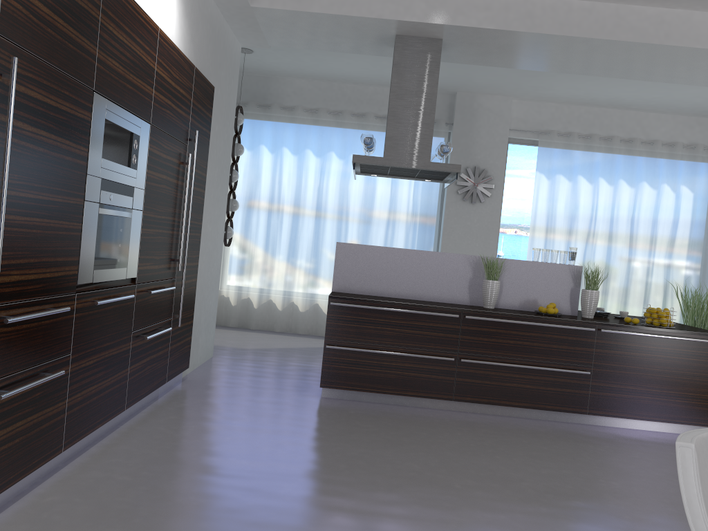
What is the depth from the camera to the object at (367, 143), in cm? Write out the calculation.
Edges: (363, 133), (370, 154)
Real span across the view ≈ 20.6 cm
Span in the image = √((370 − 363)² + (154 − 133)²) = 22 px
Focal length ≈ 610 px
Depth = focal length × real span ÷ span in the image = 610 × 20.6 ÷ 22 = 571.2 cm
